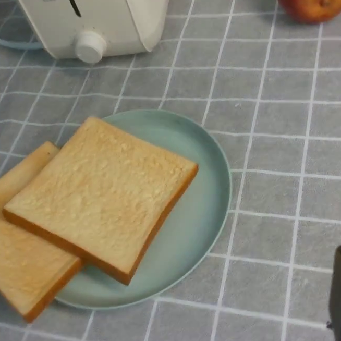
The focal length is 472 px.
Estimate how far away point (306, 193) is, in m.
0.375
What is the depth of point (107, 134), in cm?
41.2
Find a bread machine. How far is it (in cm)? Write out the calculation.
Location: (111, 15)
Endpoints: (25, 16), (166, 16)
Apparent size = 166 - 25 = 141 px
Physical size: about 13.8 cm
Depth = focal length * physical size / apparent size = 472 * 13.8 / 141 = 46.2 cm
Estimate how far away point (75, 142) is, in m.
0.406
